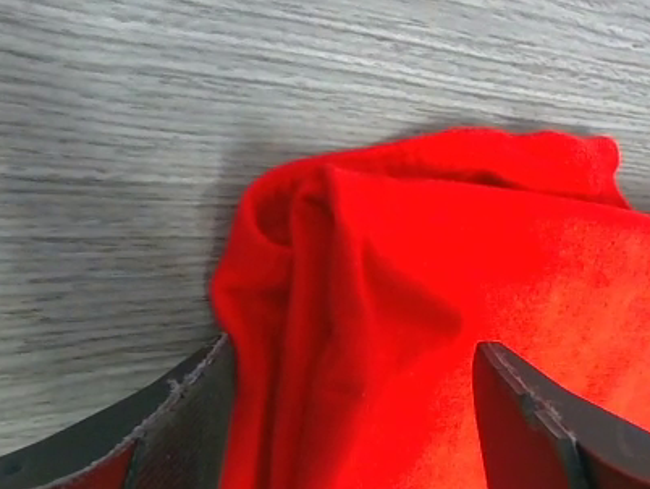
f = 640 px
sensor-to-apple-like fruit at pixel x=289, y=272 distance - Not in this picture.
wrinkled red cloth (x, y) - x=387, y=301
